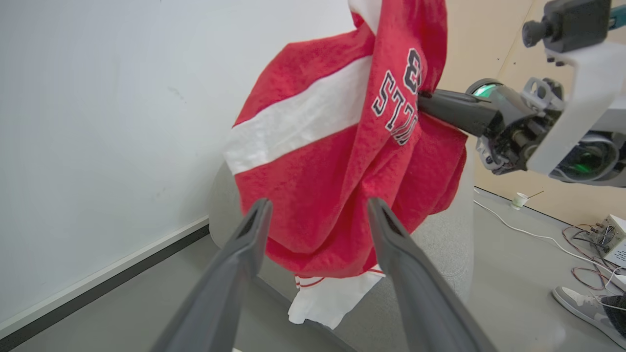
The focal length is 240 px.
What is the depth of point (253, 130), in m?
0.180
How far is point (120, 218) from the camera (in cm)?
50.8
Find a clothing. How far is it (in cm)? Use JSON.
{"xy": [333, 144], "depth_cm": 17.2}
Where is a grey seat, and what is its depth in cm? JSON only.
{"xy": [370, 330], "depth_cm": 41.3}
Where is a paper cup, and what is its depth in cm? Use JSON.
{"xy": [520, 199], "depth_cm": 142.8}
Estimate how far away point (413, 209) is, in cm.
20.5
